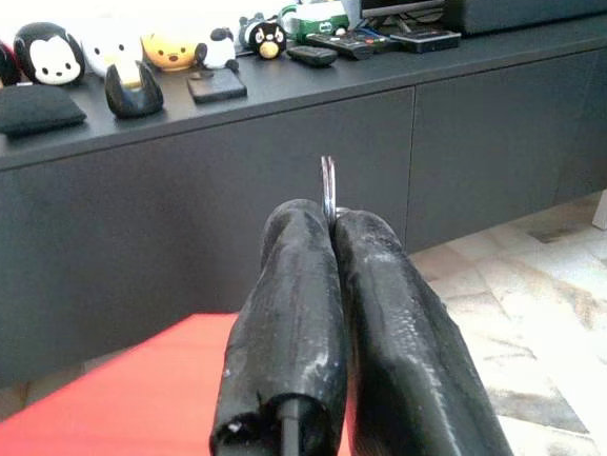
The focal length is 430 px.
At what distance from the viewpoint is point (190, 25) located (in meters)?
0.789

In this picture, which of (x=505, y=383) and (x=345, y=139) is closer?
(x=345, y=139)

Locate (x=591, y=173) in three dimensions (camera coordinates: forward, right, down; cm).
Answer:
(90.3, 61.7, -11.7)

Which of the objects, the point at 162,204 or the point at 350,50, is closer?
the point at 162,204

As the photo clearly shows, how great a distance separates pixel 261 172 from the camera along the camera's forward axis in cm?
61.5

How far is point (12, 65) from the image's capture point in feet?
2.380

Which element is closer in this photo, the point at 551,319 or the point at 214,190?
the point at 214,190

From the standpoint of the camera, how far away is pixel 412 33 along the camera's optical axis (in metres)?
0.807

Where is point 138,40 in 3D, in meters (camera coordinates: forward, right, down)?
(0.773, -0.302, -0.341)

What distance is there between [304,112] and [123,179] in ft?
0.850

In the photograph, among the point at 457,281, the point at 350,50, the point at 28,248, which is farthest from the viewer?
the point at 457,281

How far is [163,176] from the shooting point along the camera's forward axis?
567 millimetres

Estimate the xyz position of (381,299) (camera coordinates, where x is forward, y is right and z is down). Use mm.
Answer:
(61, 11, 10)

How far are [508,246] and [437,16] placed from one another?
631mm

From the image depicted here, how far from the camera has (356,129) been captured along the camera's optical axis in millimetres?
638

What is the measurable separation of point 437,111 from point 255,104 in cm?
30.1

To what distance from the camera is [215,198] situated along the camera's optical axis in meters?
0.607

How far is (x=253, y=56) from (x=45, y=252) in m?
0.521

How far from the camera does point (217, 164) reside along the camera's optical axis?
0.585 metres

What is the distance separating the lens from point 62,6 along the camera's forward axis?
30.68 inches

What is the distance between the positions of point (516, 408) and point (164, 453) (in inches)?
28.12

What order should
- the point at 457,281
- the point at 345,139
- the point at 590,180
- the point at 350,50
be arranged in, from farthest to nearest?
the point at 457,281
the point at 590,180
the point at 350,50
the point at 345,139

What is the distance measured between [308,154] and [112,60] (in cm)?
40.1
